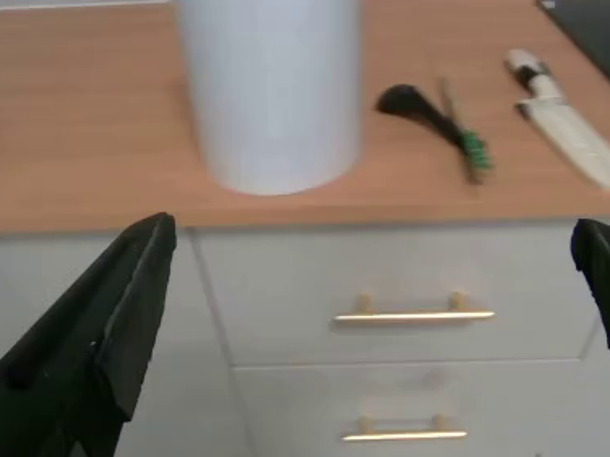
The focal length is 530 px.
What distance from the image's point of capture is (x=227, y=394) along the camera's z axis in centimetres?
60.9

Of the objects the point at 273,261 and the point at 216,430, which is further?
the point at 216,430

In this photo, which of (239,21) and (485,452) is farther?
(485,452)

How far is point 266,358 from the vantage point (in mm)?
561

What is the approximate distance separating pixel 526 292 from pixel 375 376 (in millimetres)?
192

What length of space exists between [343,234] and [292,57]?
0.502ft

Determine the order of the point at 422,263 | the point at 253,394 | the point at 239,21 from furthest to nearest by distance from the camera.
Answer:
the point at 253,394
the point at 422,263
the point at 239,21

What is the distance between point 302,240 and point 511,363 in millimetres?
284

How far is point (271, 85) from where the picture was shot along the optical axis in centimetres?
37.1

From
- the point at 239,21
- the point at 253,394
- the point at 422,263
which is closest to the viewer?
the point at 239,21

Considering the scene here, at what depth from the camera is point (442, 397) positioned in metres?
0.60

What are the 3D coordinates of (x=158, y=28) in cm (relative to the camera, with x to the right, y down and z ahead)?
(-19.4, -26.5, 71.2)

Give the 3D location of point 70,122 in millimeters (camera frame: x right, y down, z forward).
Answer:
(-234, -106, 540)

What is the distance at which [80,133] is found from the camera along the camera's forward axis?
52.3cm

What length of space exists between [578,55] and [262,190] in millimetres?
421

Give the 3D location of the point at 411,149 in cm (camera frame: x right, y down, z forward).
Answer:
(9.4, -7.0, 46.3)

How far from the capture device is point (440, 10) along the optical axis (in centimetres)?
72.3

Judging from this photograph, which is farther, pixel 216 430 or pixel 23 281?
pixel 216 430

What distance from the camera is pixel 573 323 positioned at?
1.663 feet

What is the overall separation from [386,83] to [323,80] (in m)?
0.20

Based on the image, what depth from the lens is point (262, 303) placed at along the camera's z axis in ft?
1.66

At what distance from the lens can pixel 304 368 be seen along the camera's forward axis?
569mm

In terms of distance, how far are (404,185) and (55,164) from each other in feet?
1.02
